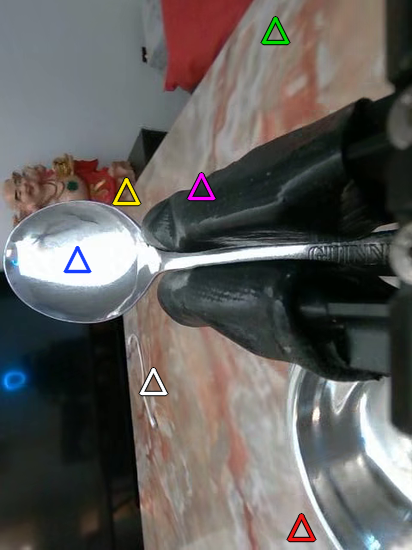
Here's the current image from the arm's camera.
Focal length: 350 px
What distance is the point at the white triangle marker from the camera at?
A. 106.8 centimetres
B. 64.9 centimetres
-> B
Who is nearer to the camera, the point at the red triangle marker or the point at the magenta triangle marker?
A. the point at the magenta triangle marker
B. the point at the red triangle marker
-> A
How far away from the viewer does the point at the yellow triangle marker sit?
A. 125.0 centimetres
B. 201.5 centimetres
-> A
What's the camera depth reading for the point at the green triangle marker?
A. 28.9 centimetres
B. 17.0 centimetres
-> A
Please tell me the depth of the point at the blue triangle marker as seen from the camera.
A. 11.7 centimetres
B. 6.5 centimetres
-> A
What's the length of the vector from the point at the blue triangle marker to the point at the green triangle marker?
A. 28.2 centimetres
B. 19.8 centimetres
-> A
